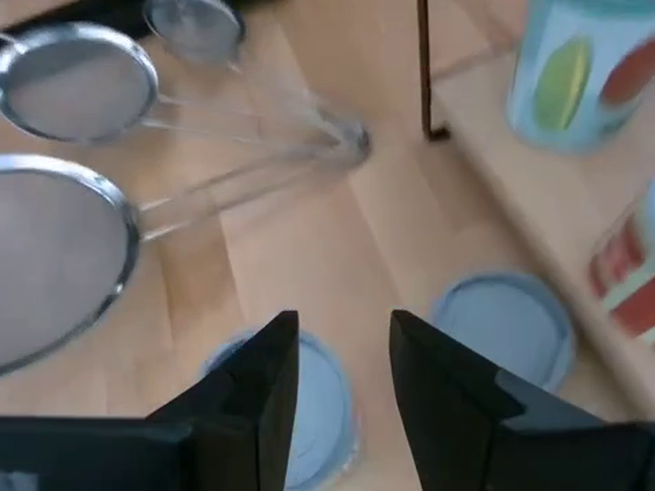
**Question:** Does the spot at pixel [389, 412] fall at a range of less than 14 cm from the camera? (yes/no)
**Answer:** no

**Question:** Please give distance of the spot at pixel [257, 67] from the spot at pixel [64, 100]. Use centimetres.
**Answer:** 15.6 cm

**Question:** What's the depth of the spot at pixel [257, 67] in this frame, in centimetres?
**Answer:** 37.2 cm

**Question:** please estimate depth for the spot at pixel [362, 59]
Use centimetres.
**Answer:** 36.0 cm

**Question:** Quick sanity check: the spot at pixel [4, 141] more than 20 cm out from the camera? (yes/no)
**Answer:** yes

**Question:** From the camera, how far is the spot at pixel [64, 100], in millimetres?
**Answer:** 337 mm

